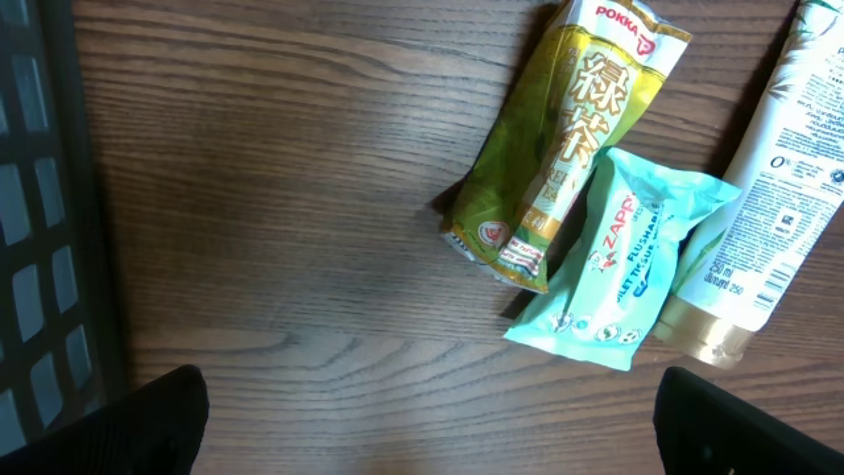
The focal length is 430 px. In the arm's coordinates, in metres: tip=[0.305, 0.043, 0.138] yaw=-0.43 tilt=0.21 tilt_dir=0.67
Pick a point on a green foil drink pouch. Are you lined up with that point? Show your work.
Green foil drink pouch: pixel (608, 52)
Spot straight below the gripper: (396, 230)
Error right in the picture ≈ 0.085 m
Error up in the picture ≈ 0.086 m
Picture right, in the arm's axes = (cos(yaw), sin(yaw)) = (cos(-0.43), sin(-0.43)) = (0.909, -0.417)
Picture up, in the arm's axes = (-sin(yaw), cos(yaw)) = (0.417, 0.909)
Move = error right × picture right + error up × picture up = 0.085 × (0.909, -0.417) + 0.086 × (0.417, 0.909) = (0.113, 0.043) m
Target = tip + move = (0.305, 0.043) + (0.113, 0.043) = (0.418, 0.086) m
Length of the move = √(0.113² + 0.043²) = 0.121 m
Lined up (within 0.02 m)? 0.121 ≥ 0.02, so no
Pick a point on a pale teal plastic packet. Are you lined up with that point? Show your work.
Pale teal plastic packet: pixel (587, 322)
Spot straight below the gripper: (396, 230)
Error right in the picture ≈ 0.102 m
Error up in the picture ≈ -0.046 m
Picture right, in the arm's axes = (cos(yaw), sin(yaw)) = (cos(-0.43), sin(-0.43)) = (0.909, -0.417)
Picture up, in the arm's axes = (-sin(yaw), cos(yaw)) = (0.417, 0.909)
Move = error right × picture right + error up × picture up = 0.102 × (0.909, -0.417) + (-0.046) × (0.417, 0.909) = (0.074, -0.084) m
Target = tip + move = (0.305, 0.043) + (0.074, -0.084) = (0.379, -0.041) m
Length of the move = √(0.074² + (-0.084)²) = 0.112 m
Lined up (within 0.02 m)? 0.112 ≥ 0.02, so no
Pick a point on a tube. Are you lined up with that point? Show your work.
Tube: pixel (752, 243)
Spot straight below the gripper: (396, 230)
Error right in the picture ≈ 0.179 m
Error up in the picture ≈ 0.001 m
Picture right, in the arm's axes = (cos(yaw), sin(yaw)) = (cos(-0.43), sin(-0.43)) = (0.909, -0.417)
Picture up, in the arm's axes = (-sin(yaw), cos(yaw)) = (0.417, 0.909)
Move = error right × picture right + error up × picture up = 0.179 × (0.909, -0.417) + 0.001 × (0.417, 0.909) = (0.163, -0.074) m
Target = tip + move = (0.305, 0.043) + (0.163, -0.074) = (0.468, -0.031) m
Length of the move = √(0.163² + (-0.074)²) = 0.179 m
Lined up (within 0.02 m)? 0.179 ≥ 0.02, so no
